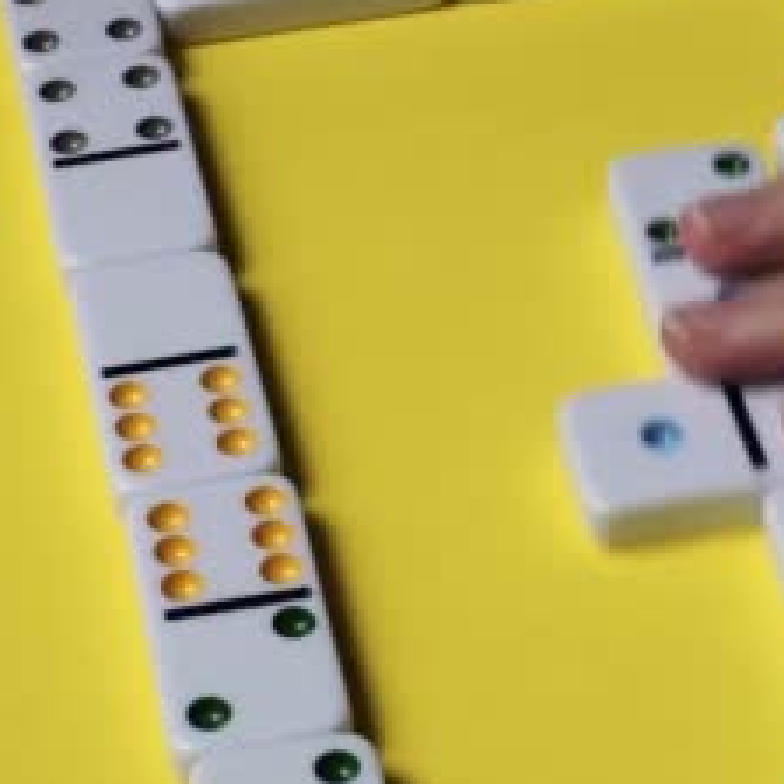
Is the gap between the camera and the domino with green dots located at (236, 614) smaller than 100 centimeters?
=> Yes
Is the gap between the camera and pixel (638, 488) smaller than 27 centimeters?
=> No
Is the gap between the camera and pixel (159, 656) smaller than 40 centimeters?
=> No
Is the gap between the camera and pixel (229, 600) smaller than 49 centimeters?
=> No
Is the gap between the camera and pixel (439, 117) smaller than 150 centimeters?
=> Yes
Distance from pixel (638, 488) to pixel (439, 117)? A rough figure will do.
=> 4 inches
